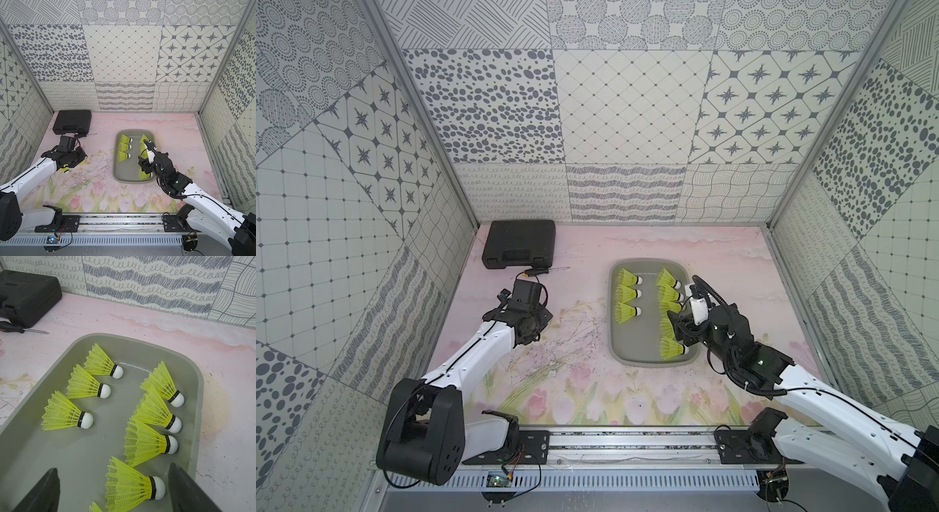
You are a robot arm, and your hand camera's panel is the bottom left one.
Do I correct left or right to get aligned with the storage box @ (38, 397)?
left
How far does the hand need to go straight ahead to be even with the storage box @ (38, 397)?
6.9 inches
